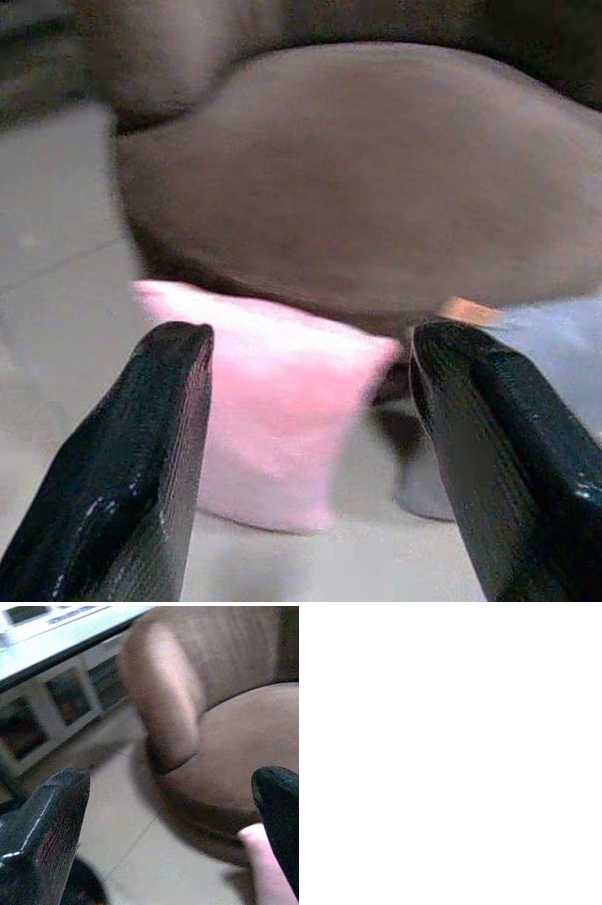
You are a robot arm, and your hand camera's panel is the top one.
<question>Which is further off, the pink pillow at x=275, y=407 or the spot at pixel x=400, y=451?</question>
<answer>The spot at pixel x=400, y=451 is the farther one.</answer>
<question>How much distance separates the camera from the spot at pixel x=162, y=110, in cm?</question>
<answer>That's 63.8 centimetres.</answer>
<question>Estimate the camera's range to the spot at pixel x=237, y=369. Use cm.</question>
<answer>That's 49.9 centimetres.</answer>
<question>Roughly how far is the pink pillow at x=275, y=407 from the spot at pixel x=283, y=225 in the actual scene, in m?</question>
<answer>Best guess: 0.192 metres.</answer>
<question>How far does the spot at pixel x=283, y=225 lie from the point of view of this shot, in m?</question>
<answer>Approximately 0.546 metres.</answer>
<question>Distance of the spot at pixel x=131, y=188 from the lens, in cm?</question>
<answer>Roughly 61.5 centimetres.</answer>
